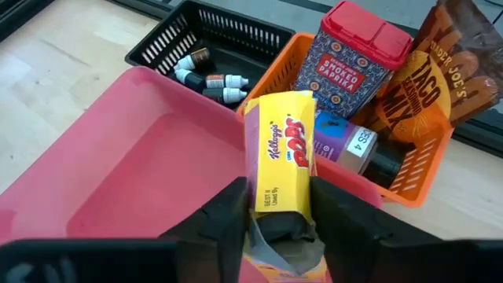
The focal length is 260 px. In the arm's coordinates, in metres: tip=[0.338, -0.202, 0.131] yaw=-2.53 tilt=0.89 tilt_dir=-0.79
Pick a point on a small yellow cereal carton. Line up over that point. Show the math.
Small yellow cereal carton: at (280, 153)
Where the gripper would land: (277, 186)
Offset right in the picture ≈ 0.004 m
Offset up in the picture ≈ 0.007 m
Picture right, in the arm's axes = (cos(yaw), sin(yaw)) = (cos(-2.53), sin(-2.53)) = (-0.819, -0.574)
Picture up, in the arm's axes = (-sin(yaw), cos(yaw)) = (0.574, -0.819)
Move = offset right × picture right + offset up × picture up = 0.004 × (-0.819, -0.574) + 0.007 × (0.574, -0.819) = (0.001, -0.008) m
Target = tip + move = (0.338, -0.202) + (0.001, -0.008) = (0.339, -0.210) m
Distance to move = √(0.001² + (-0.008)²) = 0.008 m
Lined up to begin with (within 0.02 m)? 0.008 < 0.02, so yes
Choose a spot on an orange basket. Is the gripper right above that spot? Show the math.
Orange basket: at (429, 170)
Where the gripper would land: (277, 186)
Offset right in the picture ≈ 0.096 m
Offset up in the picture ≈ 0.031 m
Picture right, in the arm's axes = (cos(yaw), sin(yaw)) = (cos(-2.53), sin(-2.53)) = (-0.819, -0.574)
Picture up, in the arm's axes = (-sin(yaw), cos(yaw)) = (0.574, -0.819)
Move = offset right × picture right + offset up × picture up = 0.096 × (-0.819, -0.574) + 0.031 × (0.574, -0.819) = (-0.061, -0.080) m
Target = tip + move = (0.338, -0.202) + (-0.061, -0.080) = (0.277, -0.282) m
Distance to move = √((-0.061)² + (-0.080)²) = 0.101 m
Lined up (within 0.02 m)? 0.101 ≥ 0.02, so no
